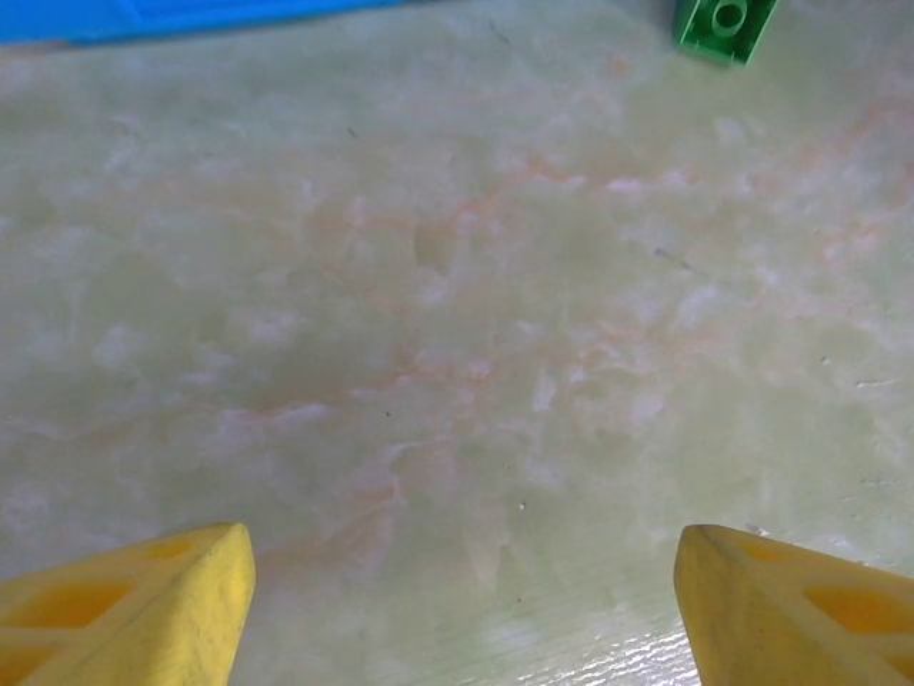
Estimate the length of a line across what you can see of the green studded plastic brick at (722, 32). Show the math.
Actual size: about 3.5 cm
Edge pixels: (674, 32), (761, 32)
Apparent size = 761 - 674 = 87 px
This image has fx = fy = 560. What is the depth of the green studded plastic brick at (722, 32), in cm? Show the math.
Distance = focal length * actual size / apparent size = 560 * 3.5 / 87 = 22.5 cm
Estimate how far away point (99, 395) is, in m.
0.176
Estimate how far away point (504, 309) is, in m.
0.204
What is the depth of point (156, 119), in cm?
20.2
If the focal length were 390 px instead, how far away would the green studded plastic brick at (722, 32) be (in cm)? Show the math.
Distance = focal length * actual size / apparent size = 390 * 3.5 / 87 = 15.7 cm
